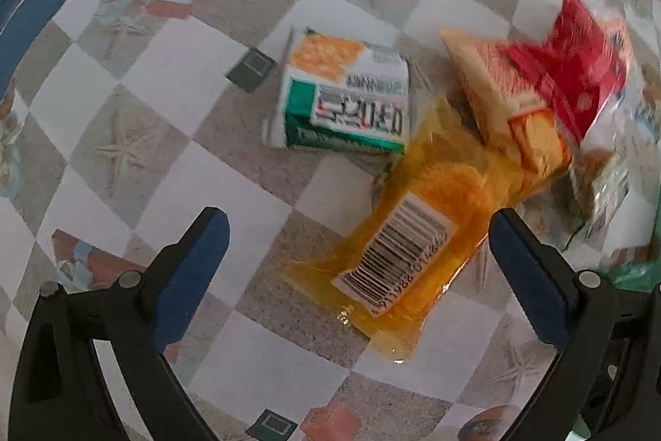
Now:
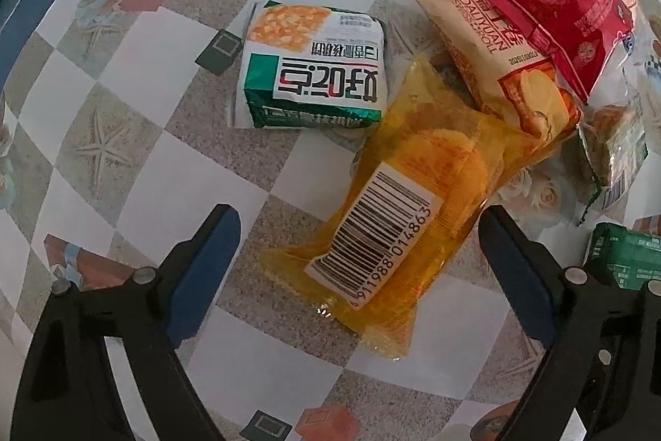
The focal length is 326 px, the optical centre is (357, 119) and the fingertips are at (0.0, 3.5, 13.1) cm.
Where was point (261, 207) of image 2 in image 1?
[284, 220]
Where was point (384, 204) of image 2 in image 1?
[408, 227]
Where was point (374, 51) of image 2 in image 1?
[402, 88]
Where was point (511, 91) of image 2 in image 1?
[517, 131]
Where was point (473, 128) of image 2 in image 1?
[486, 166]
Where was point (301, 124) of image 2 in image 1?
[329, 147]
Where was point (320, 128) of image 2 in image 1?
[346, 152]
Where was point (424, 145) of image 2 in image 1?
[445, 178]
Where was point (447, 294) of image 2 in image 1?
[447, 306]
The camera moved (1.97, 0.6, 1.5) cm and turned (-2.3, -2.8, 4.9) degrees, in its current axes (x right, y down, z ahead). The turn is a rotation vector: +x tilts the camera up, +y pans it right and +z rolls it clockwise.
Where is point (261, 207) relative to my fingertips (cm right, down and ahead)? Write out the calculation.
Same point in image 1: (284, 220)
Lens distortion: small
Without the rotation = (284, 220) rotated by (2.3, 2.8, -4.9) degrees = (309, 210)
Shift in x = 309 - 261 = 48 px
Pixels from centre = 309 - 357 = -48 px
Depth = (focal length · move right - pixels from centre · move ahead) / shift = (326 · 1.97 - (-48) · 1.5) / 48 = (642.22 - (-72)) / 48 = 714.22 / 48 = 14.9 cm
Right of the camera ≈ -4.6 cm
Down from the camera ≈ 4.3 cm
From the fingertips = (right, down, depth) - fingertips = (-4.6, 4.3, 14.9) - (0.0, 3.5, 13.1) = (-4.6, 0.8, 1.8) cm
If I closed now, would that point be between the fingertips? no
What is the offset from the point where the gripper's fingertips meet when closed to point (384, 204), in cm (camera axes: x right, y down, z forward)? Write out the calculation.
Same point in image 1: (408, 227)
Lens distortion: small
Without the rotation = (408, 227) rotated by (2.3, 2.8, -4.9) degrees = (432, 208)
Shift in x = 432 - 384 = 48 px
Pixels from centre = 432 - 357 = 75 px
Depth = (focal length · move right - pixels from centre · move ahead) / shift = (326 · 1.97 - 75 · 1.5) / 48 = (642.22 - 112.5) / 48 = 529.72 / 48 = 11.0 cm
Right of the camera = (x - centre x) · depth / focal length = (384 - 357) · 11.0 / 326 = 0.9 cm
Down from the camera = (y - centre y) · depth / focal length = (204 - 119) · 11.0 / 326 = 2.9 cm
From the fingertips = (right, down, depth) - fingertips = (0.9, 2.9, 11.0) - (0.0, 3.5, 13.1) = (0.9, -0.6, -2.1) cm
If I closed now, would that point be between the fingertips? maybe
